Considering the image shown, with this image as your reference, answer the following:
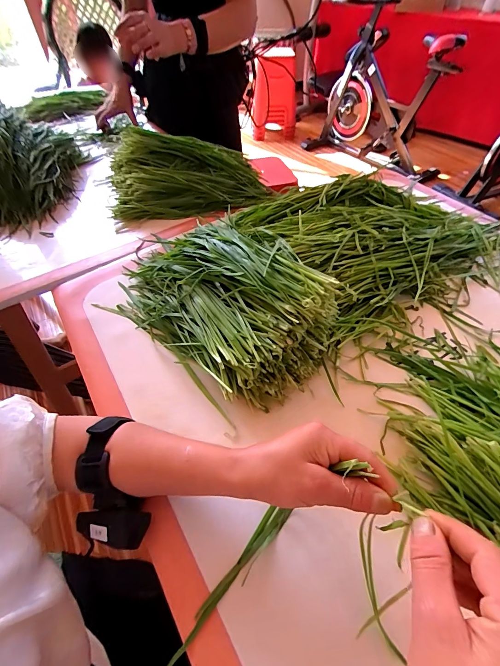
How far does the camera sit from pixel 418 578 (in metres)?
0.176

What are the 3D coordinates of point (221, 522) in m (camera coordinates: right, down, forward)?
(-0.029, 0.188, 0.318)

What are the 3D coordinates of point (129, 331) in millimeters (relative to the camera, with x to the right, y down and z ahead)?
(-175, -2, 465)

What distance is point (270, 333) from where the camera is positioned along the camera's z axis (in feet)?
1.168

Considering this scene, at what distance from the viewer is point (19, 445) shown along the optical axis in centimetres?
26.7

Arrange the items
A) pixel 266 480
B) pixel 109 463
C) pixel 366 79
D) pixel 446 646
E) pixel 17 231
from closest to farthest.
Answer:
pixel 446 646, pixel 266 480, pixel 109 463, pixel 17 231, pixel 366 79

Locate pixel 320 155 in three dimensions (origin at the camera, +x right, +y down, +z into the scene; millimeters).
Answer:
(542, -1364, 2454)

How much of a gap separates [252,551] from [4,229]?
700mm

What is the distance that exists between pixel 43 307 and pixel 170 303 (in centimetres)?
138.2

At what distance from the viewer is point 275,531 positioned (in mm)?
306

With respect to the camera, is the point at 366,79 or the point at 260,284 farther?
the point at 366,79

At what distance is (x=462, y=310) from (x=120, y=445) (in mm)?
498

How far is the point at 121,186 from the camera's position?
661 millimetres

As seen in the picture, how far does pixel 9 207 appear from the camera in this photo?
25.54 inches

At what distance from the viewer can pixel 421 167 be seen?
2317mm

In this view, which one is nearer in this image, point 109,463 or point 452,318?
point 109,463

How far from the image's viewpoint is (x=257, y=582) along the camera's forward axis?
0.922 feet

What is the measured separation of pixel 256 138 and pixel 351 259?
2.500 metres

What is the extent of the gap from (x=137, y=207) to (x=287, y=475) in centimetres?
59.1

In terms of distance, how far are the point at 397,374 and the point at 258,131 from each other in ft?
8.492

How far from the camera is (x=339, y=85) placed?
2.255 metres

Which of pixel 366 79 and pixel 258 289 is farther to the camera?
pixel 366 79

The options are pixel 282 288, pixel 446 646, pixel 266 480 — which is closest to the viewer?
pixel 446 646
